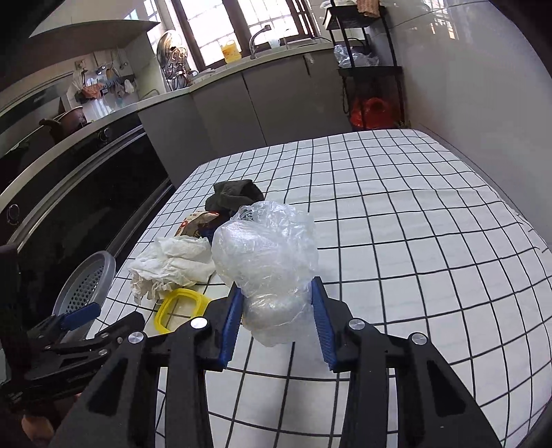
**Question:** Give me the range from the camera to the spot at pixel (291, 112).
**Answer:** approx. 1.067m

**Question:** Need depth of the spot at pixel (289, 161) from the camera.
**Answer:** approx. 0.448m

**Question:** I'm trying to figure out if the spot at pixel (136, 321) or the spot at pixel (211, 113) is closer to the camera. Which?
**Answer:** the spot at pixel (136, 321)

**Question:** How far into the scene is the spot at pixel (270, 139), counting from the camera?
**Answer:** approx. 1.202m

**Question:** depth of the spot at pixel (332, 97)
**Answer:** approx. 0.955m

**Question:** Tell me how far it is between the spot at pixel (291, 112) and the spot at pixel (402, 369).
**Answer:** approx. 1.257m

